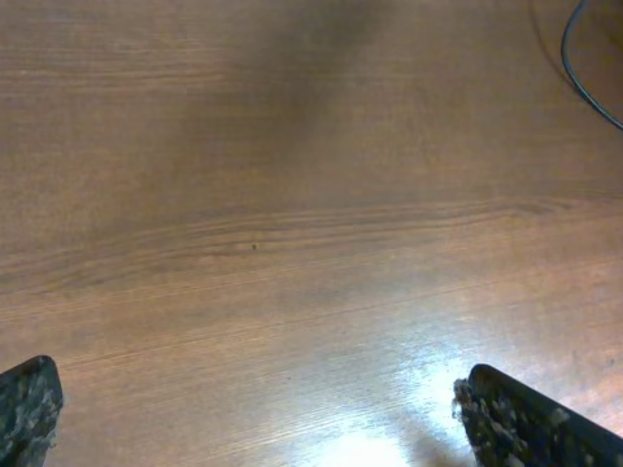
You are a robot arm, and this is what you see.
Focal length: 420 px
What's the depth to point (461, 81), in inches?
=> 21.0 in
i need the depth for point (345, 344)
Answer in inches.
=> 16.7 in
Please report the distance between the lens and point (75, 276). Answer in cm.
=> 33.6 cm
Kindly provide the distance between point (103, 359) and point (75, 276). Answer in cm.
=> 7.3 cm
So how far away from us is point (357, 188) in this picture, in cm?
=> 45.4 cm
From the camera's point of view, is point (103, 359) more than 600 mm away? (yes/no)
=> no
